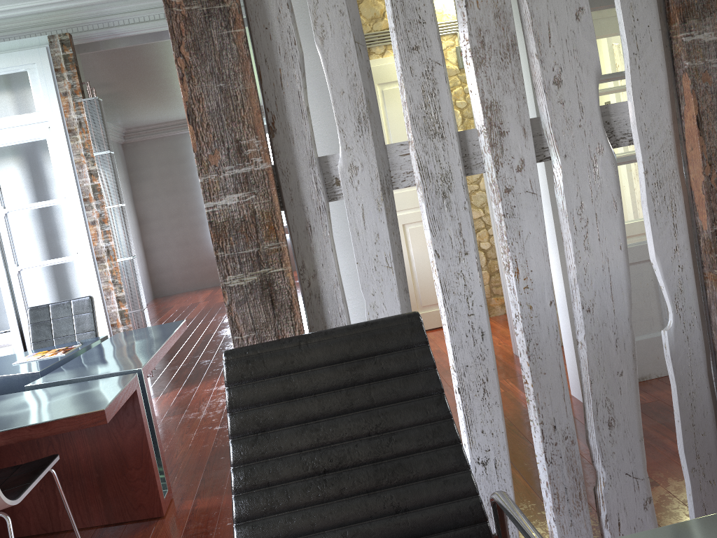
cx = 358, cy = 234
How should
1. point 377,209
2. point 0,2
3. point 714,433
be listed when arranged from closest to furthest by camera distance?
1. point 377,209
2. point 714,433
3. point 0,2

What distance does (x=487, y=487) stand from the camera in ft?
5.48

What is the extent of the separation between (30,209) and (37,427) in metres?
3.07

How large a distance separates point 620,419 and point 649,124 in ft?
2.64

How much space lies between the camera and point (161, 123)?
10.8 m

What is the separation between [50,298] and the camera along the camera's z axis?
16.2ft

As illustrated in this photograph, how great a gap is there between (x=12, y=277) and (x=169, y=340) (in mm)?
1851

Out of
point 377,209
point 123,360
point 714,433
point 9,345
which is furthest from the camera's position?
point 9,345

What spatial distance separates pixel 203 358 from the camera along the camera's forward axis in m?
5.75

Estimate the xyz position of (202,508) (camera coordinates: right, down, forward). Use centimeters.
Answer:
(-71, 124, 281)

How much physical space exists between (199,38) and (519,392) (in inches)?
108

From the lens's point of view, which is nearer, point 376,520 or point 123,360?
point 376,520

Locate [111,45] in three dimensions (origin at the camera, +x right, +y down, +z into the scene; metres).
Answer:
(-2.03, -1.55, 5.10)

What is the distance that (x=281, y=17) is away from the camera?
154cm

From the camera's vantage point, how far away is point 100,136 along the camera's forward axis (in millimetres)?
4522

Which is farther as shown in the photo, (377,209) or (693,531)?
(377,209)

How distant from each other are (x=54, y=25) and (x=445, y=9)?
10.0 ft

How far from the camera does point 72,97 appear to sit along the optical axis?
452 centimetres

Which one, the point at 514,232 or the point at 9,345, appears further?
the point at 9,345

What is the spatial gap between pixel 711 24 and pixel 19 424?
8.62 feet

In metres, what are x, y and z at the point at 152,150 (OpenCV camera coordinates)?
(-3.64, -1.47, 10.95)

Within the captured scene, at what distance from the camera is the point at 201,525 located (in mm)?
2657

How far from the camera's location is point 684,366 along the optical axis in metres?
1.71
